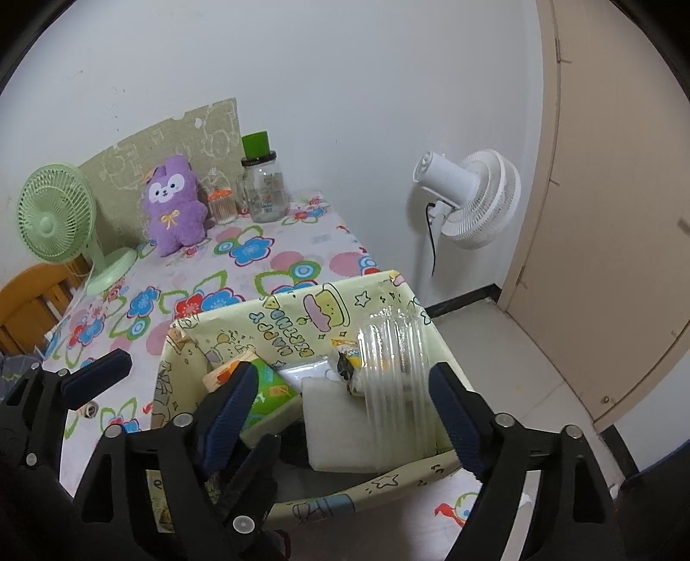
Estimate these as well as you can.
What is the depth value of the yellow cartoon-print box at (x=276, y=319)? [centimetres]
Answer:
20.7 centimetres
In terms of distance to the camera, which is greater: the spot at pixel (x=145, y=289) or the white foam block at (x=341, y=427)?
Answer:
The spot at pixel (x=145, y=289)
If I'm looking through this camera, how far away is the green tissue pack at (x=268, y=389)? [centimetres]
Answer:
17.5 centimetres
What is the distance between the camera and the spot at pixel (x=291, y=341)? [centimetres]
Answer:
22.4 centimetres
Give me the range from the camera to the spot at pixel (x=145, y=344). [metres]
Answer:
0.298 metres
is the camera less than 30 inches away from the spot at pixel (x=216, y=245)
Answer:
Yes
